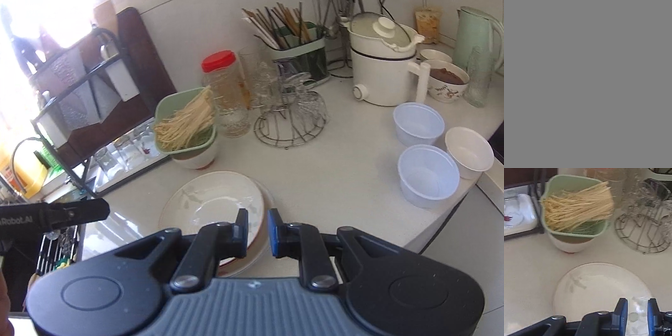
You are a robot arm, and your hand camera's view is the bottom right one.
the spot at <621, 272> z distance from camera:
425 mm
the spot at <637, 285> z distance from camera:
419 mm
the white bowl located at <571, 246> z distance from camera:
441 mm
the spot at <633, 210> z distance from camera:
541 mm
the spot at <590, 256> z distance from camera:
501 mm
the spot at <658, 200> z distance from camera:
515 mm
